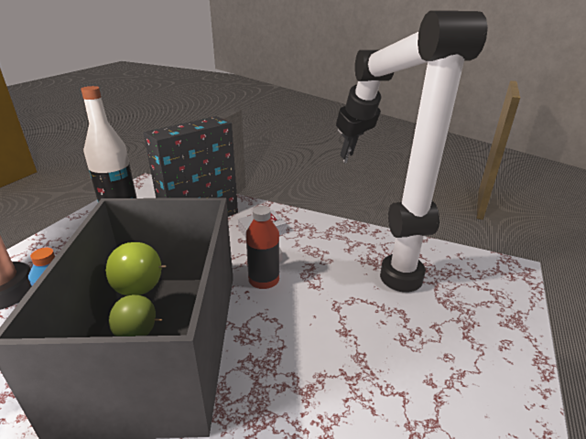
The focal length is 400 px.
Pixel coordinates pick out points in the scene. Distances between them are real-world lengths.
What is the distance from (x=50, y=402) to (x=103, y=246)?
0.829 ft

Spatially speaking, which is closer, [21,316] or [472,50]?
[21,316]

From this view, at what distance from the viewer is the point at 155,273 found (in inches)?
23.41

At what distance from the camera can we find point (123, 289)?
57.7 centimetres

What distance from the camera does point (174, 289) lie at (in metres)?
0.71

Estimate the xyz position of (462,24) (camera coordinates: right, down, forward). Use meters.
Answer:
(0.212, -0.244, 0.495)

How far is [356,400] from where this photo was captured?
1.754ft

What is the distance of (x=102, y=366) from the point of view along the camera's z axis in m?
0.42

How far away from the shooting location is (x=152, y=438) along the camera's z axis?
1.604 ft

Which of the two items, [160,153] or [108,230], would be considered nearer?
[108,230]

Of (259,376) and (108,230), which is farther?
(108,230)

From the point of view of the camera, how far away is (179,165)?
792mm

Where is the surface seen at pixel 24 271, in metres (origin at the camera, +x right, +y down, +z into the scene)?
(-0.467, 0.090, 0.704)

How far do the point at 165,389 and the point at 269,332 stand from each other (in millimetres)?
220

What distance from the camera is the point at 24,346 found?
0.40 m

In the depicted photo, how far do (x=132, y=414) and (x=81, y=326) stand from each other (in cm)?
17.1

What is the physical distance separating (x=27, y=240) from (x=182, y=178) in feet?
1.17
